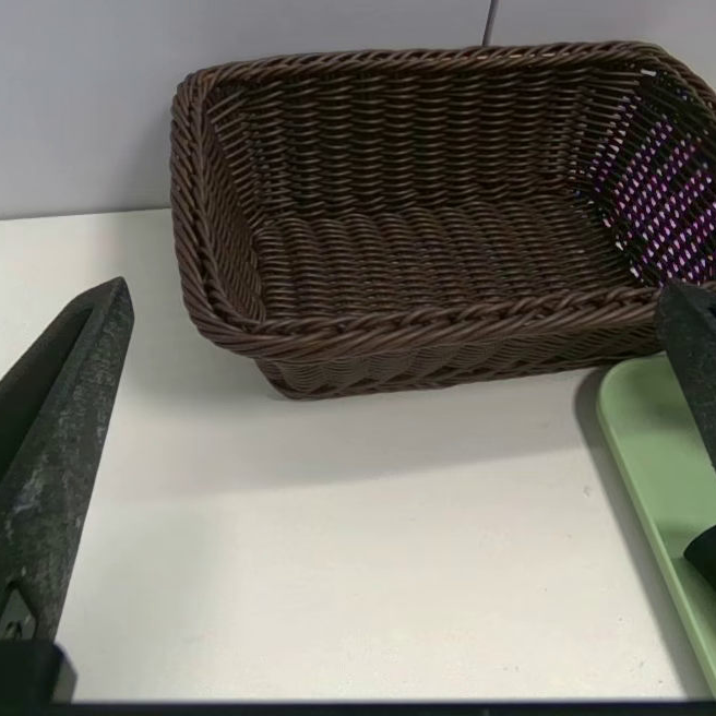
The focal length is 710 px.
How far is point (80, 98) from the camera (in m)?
0.402
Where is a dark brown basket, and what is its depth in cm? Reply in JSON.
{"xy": [478, 335], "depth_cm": 28.8}
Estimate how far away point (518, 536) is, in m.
0.334
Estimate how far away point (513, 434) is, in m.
0.369
